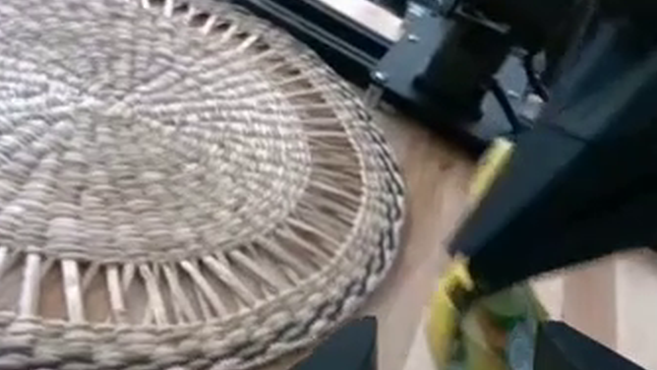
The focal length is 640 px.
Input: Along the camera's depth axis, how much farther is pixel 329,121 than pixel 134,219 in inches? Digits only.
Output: 5.5
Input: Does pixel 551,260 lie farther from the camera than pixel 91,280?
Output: no
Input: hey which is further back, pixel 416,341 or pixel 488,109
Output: pixel 488,109
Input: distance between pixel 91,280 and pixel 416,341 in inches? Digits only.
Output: 6.4
